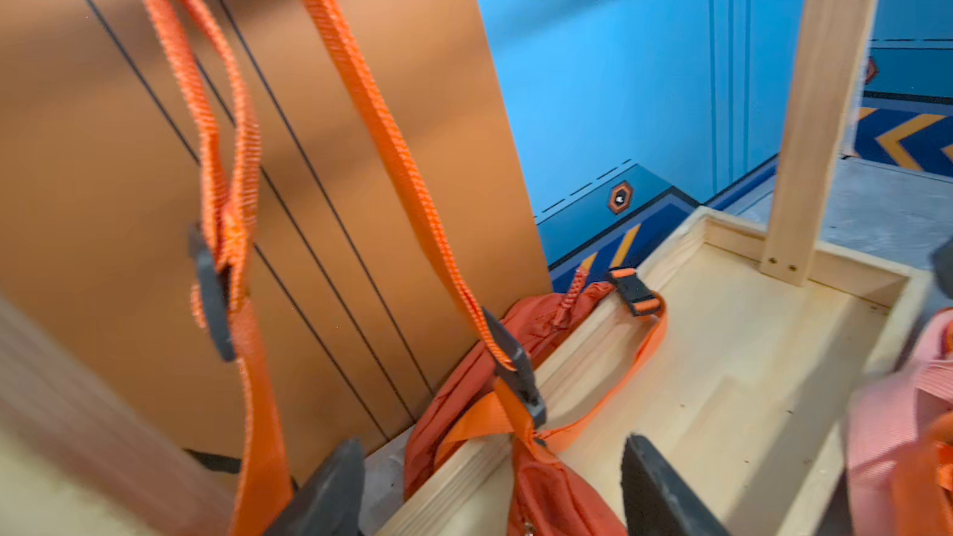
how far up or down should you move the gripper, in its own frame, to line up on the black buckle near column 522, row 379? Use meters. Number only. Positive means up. -0.073
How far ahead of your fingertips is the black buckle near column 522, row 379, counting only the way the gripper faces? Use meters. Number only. 0.092
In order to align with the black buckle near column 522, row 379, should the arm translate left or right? right
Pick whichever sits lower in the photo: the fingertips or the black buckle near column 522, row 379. the fingertips
